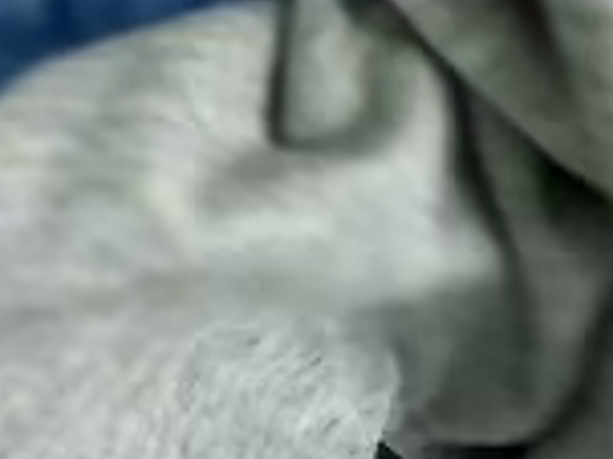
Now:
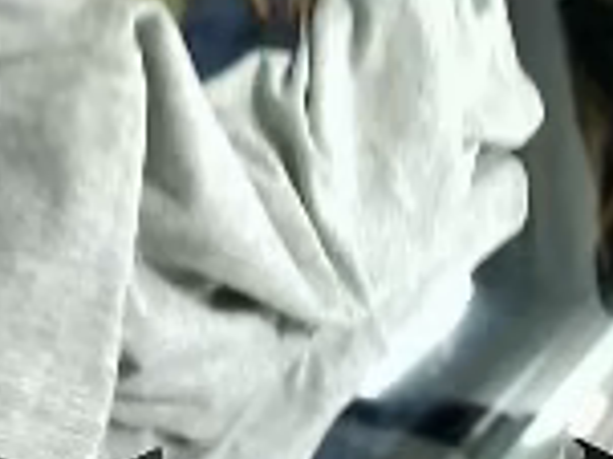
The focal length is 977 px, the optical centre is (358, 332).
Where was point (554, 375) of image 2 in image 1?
out of view
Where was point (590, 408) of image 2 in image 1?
out of view
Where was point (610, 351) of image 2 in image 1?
out of view
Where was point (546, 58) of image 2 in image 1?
out of view
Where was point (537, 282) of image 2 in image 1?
out of view
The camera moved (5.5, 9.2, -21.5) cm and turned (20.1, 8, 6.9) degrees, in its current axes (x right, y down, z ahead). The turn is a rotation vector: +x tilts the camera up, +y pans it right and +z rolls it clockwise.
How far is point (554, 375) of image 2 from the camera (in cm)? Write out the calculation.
In image 1: out of view, so can't triangulate
Depth by eye ≈ 72.7 cm
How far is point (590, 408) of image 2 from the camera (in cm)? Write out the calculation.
In image 1: out of view, so can't triangulate
Depth by eye ≈ 79.1 cm
